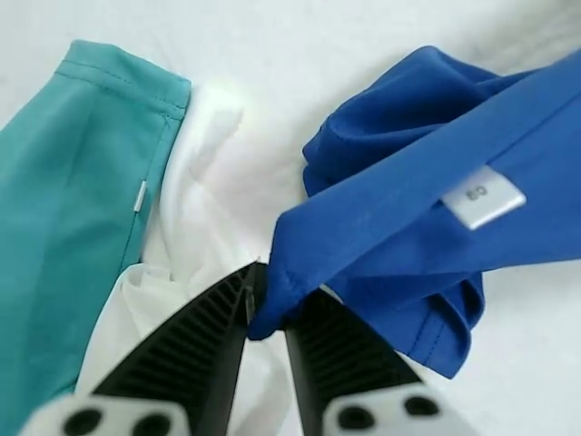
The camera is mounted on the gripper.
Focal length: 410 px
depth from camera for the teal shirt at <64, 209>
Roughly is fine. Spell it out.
Eighteen centimetres

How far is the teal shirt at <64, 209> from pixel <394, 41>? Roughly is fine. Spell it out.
Fifteen centimetres

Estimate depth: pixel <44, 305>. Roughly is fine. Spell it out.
Eighteen centimetres

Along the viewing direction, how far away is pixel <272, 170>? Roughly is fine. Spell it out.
Eighteen centimetres

